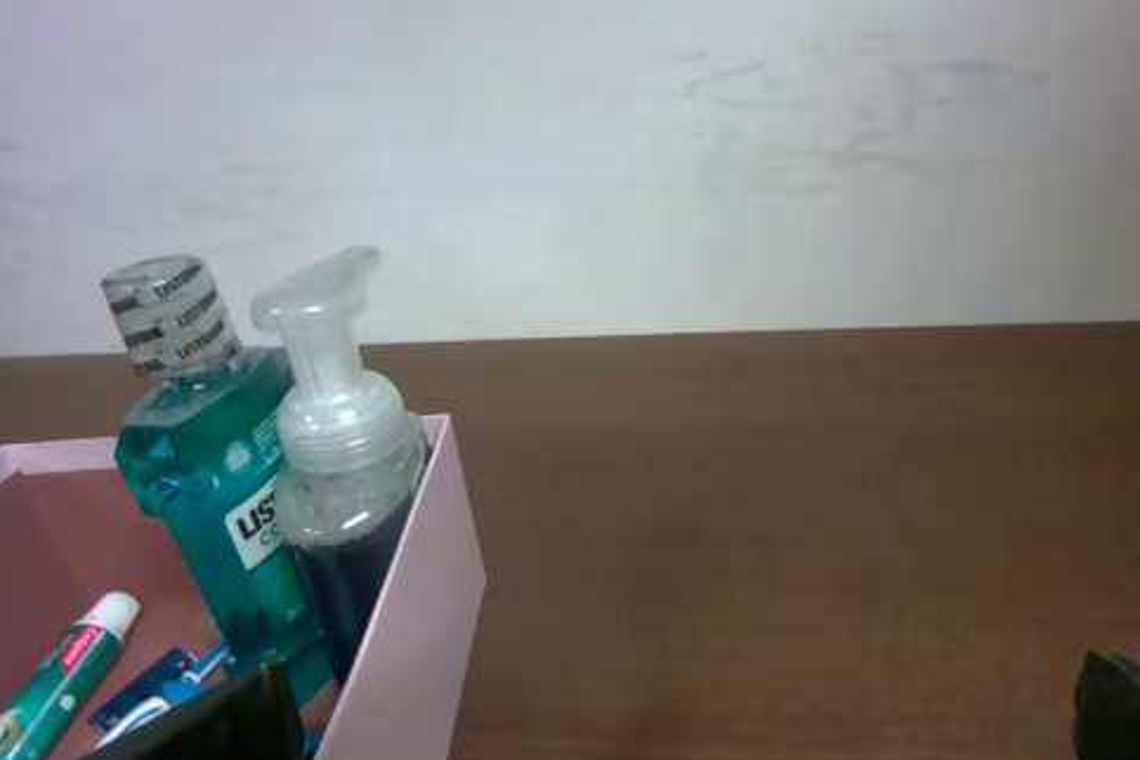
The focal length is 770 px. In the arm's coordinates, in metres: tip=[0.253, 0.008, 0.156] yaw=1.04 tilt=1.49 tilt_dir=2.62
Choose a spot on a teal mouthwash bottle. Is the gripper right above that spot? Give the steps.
Teal mouthwash bottle: at (187, 482)
Where the gripper would land: below the picture
Error right in the picture ≈ -0.160 m
Error up in the picture ≈ 0.139 m
Picture right, in the arm's axes = (cos(yaw), sin(yaw)) = (cos(1.04), sin(1.04)) = (0.506, 0.862)
Picture up, in the arm's axes = (-sin(yaw), cos(yaw)) = (-0.862, 0.506)
Move = error right × picture right + error up × picture up = -0.160 × (0.506, 0.862) + 0.139 × (-0.862, 0.506) = (-0.201, -0.068) m
New position = tip + move = (0.253, 0.008) + (-0.201, -0.068) = (0.052, -0.060) m
Distance to move = √((-0.201)² + (-0.068)²) = 0.212 m
Lined up (within 0.02 m)? 0.212 ≥ 0.02, so no
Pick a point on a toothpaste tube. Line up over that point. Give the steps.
Toothpaste tube: at (36, 695)
Where the gripper would land: below the picture
Error right in the picture ≈ -0.253 m
Error up in the picture ≈ 0.137 m
Picture right, in the arm's axes = (cos(yaw), sin(yaw)) = (cos(1.04), sin(1.04)) = (0.506, 0.862)
Picture up, in the arm's axes = (-sin(yaw), cos(yaw)) = (-0.862, 0.506)
Move = error right × picture right + error up × picture up = -0.253 × (0.506, 0.862) + 0.137 × (-0.862, 0.506) = (-0.246, -0.149) m
New position = tip + move = (0.253, 0.008) + (-0.246, -0.149) = (0.007, -0.141) m
Distance to move = √((-0.246)² + (-0.149)²) = 0.288 m
Already lined up (within 0.02 m)? 0.288 ≥ 0.02, so no
